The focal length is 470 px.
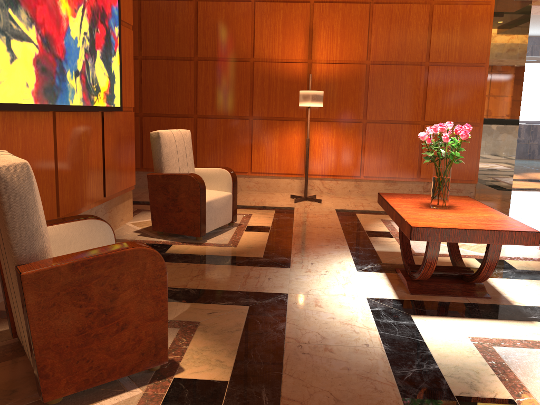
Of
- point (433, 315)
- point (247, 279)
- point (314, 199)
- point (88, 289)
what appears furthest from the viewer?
point (314, 199)

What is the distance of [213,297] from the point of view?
293cm

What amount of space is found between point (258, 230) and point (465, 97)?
371 centimetres

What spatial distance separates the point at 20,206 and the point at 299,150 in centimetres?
516

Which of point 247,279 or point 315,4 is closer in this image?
point 247,279

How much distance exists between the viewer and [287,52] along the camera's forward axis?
6479mm

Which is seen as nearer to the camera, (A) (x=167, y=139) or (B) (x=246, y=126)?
(A) (x=167, y=139)

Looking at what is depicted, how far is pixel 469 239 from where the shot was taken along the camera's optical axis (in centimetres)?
267

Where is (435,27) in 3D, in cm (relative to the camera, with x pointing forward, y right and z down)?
(630, 223, -211)

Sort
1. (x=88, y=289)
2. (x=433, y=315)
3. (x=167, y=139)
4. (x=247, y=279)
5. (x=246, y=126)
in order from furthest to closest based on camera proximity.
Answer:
(x=246, y=126)
(x=167, y=139)
(x=247, y=279)
(x=433, y=315)
(x=88, y=289)

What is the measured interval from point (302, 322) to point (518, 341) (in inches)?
44.8

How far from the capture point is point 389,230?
476 cm

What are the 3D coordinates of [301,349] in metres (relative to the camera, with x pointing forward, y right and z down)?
(2.32, 0.16, 0.82)

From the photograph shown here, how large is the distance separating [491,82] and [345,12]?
222 cm

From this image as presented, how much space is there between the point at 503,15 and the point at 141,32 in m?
4.96

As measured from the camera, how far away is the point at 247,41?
6.49 metres

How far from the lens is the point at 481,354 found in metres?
2.32

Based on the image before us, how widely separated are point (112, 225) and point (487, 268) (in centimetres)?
322

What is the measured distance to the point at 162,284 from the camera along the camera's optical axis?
201 cm

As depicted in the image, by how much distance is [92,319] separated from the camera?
1.84m

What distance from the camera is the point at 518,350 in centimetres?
237

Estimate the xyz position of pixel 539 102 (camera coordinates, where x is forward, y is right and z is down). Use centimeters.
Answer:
(1365, 788, -239)

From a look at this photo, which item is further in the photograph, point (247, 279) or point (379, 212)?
point (379, 212)
